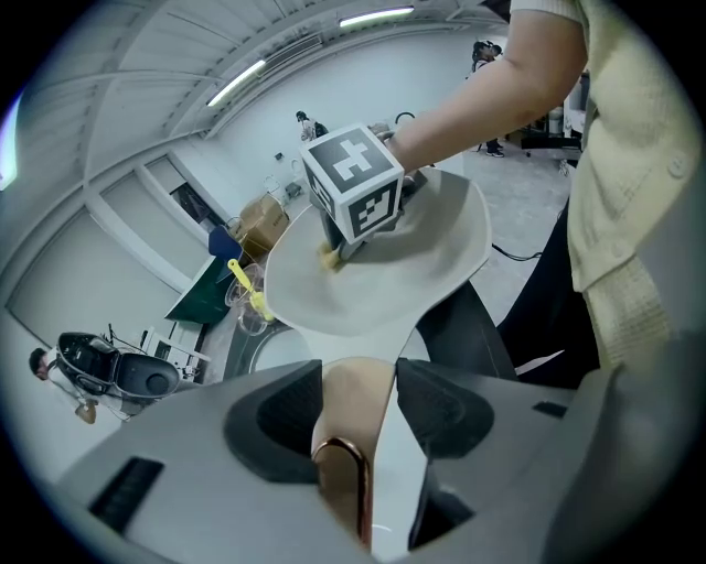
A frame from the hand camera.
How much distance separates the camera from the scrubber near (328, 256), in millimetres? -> Around 287 millimetres.
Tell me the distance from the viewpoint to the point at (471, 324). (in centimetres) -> Around 18 centimetres.
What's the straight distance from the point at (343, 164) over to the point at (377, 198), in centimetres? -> Around 4 centimetres.
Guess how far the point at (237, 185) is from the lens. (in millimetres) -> Around 3278 millimetres.
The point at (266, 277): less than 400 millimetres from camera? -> Yes.
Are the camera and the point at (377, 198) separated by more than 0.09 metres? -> Yes.
